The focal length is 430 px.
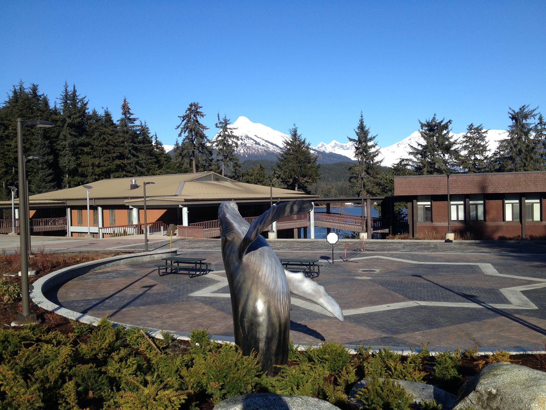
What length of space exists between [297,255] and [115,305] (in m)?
11.1

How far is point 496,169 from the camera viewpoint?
195 ft

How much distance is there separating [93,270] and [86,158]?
53273 millimetres

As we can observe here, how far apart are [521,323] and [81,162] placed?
6610cm

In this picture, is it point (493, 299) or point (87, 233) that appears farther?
point (87, 233)

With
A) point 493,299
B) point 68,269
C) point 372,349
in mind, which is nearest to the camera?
point 372,349

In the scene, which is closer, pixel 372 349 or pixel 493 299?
pixel 372 349

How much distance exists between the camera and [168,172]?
7594 centimetres

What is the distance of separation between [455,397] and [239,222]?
3516 mm

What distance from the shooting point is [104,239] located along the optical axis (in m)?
30.5

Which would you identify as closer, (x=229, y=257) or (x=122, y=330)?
(x=229, y=257)

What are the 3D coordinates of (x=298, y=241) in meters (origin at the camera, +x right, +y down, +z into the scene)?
(1.72, 2.49, 28.73)

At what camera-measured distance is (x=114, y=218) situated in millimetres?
40656

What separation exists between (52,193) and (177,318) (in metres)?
42.9

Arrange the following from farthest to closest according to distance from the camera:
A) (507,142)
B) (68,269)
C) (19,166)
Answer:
(507,142), (68,269), (19,166)

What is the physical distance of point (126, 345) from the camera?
750cm

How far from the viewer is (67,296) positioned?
12.9 metres

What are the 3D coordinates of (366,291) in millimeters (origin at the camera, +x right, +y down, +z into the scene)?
(2920, 2671, 13227)

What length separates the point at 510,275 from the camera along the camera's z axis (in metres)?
15.3

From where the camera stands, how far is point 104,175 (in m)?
65.6

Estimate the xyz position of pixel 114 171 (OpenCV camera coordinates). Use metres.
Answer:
(-25.17, -5.31, 67.62)

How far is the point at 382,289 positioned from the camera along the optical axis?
1346 cm

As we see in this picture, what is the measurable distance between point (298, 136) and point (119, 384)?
2600 inches
